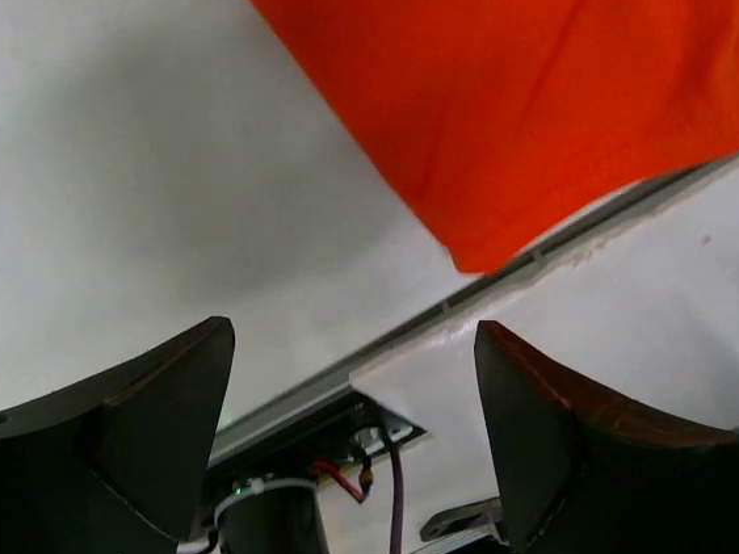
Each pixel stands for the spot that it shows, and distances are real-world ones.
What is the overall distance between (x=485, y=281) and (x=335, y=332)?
76mm

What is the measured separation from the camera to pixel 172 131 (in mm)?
144

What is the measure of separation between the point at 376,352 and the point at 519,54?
6.34 inches

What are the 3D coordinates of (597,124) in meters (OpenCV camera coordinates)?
(0.080, -0.053, 0.178)

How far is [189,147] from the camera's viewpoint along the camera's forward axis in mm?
149

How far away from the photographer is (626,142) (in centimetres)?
18.3

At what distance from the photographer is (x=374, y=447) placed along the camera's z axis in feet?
1.139

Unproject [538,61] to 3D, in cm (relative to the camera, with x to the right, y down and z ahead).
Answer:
(5.1, -6.6, 15.5)

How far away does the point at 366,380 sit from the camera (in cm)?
27.1

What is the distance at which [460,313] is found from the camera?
0.840 ft

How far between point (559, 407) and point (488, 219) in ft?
0.402

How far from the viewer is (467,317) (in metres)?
0.257

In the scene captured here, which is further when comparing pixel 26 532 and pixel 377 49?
pixel 377 49

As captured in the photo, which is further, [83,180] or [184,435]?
[83,180]

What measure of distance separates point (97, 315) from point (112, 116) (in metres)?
0.085

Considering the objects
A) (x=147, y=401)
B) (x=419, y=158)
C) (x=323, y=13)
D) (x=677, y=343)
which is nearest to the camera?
(x=147, y=401)

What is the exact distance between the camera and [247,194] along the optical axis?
0.168 meters

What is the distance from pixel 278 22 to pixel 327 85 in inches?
0.87

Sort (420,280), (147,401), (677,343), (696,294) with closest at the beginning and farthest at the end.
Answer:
(147,401) < (420,280) < (696,294) < (677,343)

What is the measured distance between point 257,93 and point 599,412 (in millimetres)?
117

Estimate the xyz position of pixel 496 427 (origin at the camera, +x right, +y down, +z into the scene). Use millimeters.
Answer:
(31, 36, 123)

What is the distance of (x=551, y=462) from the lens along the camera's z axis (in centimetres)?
8.6

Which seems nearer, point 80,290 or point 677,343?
point 80,290
